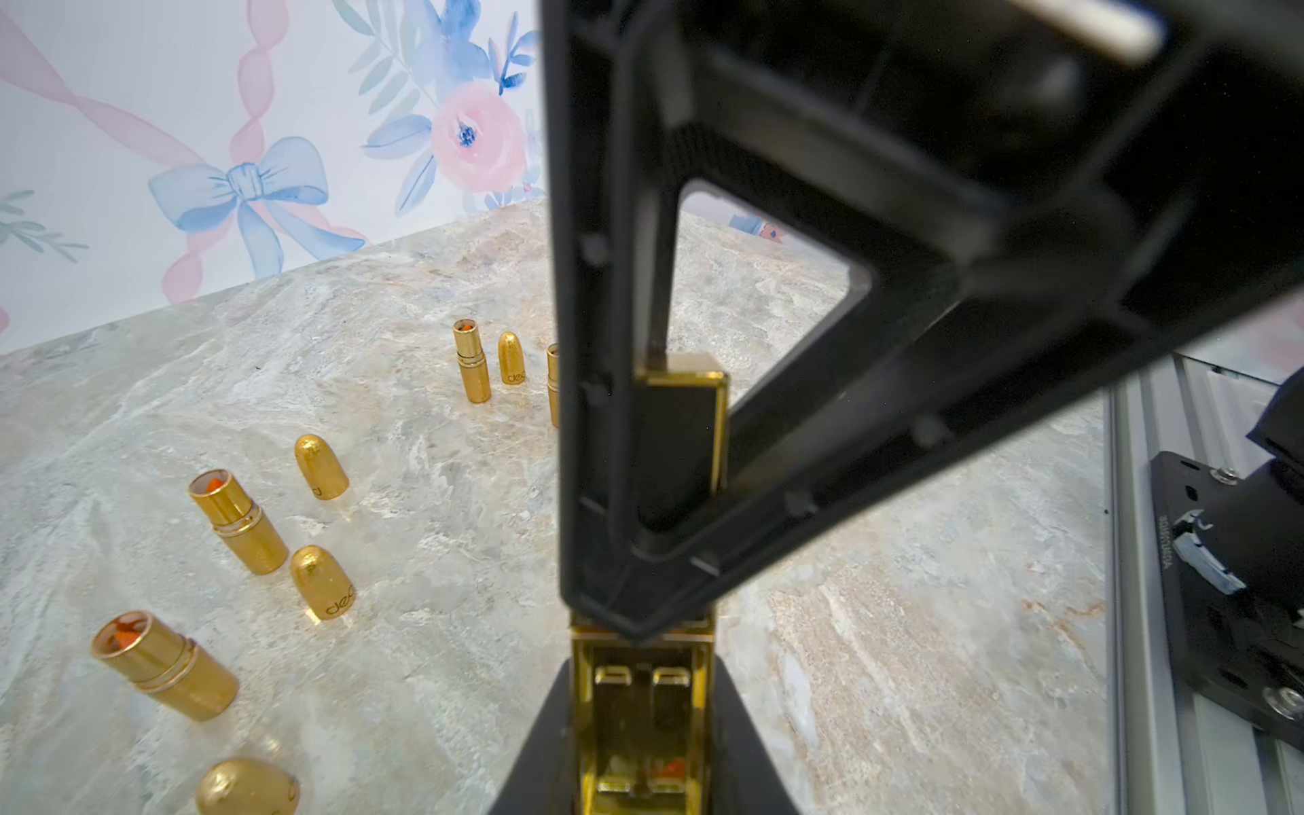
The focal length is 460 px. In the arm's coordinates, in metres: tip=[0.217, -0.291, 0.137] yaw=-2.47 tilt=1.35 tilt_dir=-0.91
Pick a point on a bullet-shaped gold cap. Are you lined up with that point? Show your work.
Bullet-shaped gold cap: pixel (319, 465)
Where the gripper would land if it went straight down: below the picture
Offset right in the picture ~ -0.187 m
Offset up in the picture ~ 0.147 m
Picture right, in the arm's axes = (cos(yaw), sin(yaw)) = (cos(-2.47), sin(-2.47)) = (-0.783, -0.622)
Picture up, in the arm's axes = (-sin(yaw), cos(yaw)) = (0.622, -0.783)
Move = offset right * picture right + offset up * picture up = -0.187 * (-0.783, -0.622) + 0.147 * (0.622, -0.783) = (0.238, 0.001) m
Goal = tip + move = (0.217, -0.291) + (0.238, 0.001) = (0.455, -0.290) m
Distance to move = sqrt(0.238**2 + 0.001**2) = 0.238 m
Lined up (within 0.02 m)? 0.238 >= 0.02, so no
